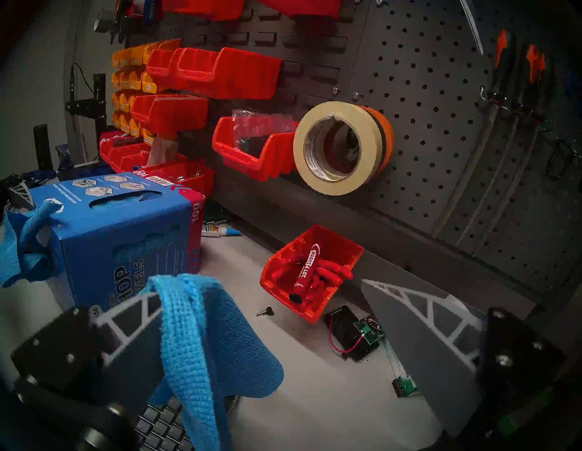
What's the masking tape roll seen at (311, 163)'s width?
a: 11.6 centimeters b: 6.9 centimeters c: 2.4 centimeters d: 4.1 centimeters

a

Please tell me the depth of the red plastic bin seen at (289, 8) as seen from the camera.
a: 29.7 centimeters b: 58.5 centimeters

a

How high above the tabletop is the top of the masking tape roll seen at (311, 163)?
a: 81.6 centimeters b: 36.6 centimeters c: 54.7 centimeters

b

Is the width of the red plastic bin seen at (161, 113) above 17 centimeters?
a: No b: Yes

a

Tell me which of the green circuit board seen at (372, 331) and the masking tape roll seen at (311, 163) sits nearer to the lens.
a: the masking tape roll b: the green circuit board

a

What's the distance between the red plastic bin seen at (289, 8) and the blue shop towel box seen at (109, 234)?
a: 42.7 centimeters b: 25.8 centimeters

a

